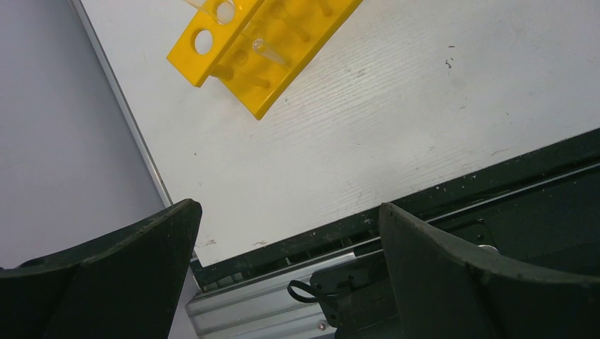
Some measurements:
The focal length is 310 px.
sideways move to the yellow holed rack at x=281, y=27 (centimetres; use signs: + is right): -1.5
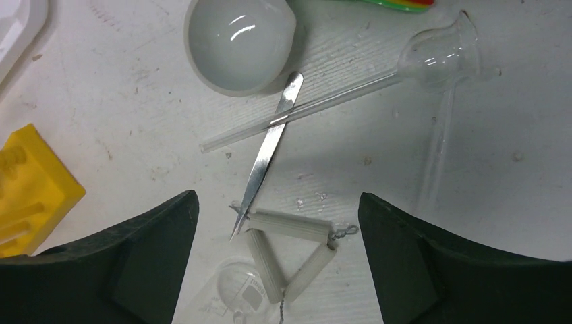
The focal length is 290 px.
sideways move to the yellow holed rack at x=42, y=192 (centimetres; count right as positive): -20.7
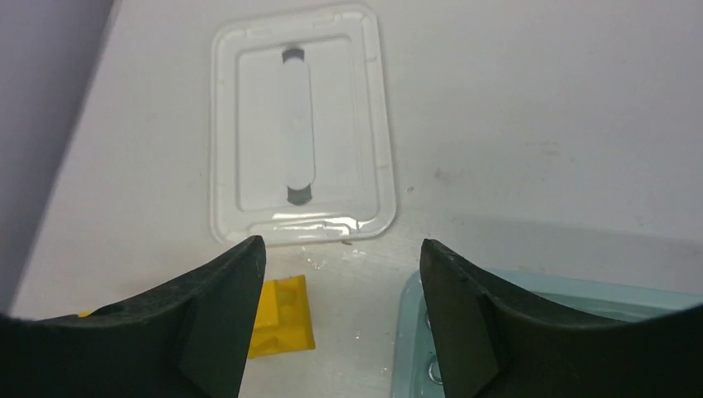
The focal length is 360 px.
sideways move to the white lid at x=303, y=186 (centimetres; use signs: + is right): -4.9
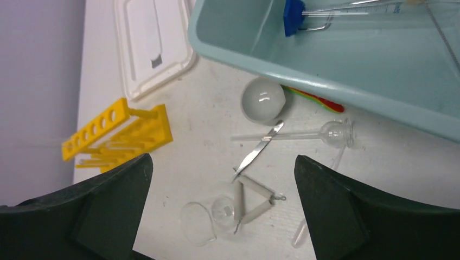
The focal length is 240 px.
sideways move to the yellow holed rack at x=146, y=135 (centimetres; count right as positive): -16.0
